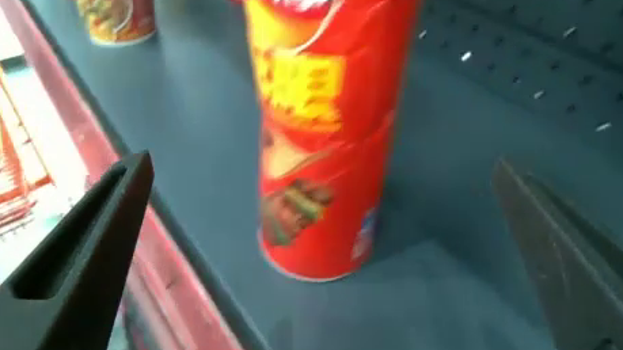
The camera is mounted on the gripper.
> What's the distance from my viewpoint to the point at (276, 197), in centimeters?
I'd estimate 23.3 cm.
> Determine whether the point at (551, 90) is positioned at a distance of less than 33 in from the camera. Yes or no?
Yes
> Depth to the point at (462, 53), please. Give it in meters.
0.420 m, roughly.
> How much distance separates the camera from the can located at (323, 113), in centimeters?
Estimated at 18.3 cm.
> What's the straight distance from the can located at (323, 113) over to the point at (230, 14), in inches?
Somewhere around 14.3 in.
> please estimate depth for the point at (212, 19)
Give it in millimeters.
It's roughly 493 mm from the lens.
